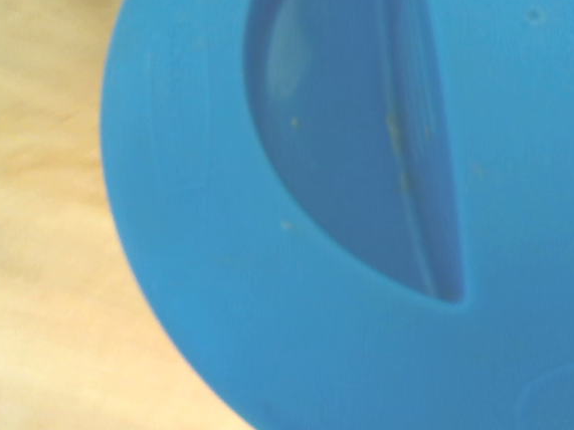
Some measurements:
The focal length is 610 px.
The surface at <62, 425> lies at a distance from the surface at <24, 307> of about 71 millimetres.
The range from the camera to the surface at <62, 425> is 353 millimetres.
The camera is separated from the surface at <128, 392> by 356 millimetres.
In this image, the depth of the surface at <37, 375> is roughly 355 millimetres.
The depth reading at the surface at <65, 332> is 358 millimetres.
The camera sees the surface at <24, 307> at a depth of 359 millimetres.
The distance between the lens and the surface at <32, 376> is 355 millimetres.
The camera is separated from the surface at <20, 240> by 361 millimetres.
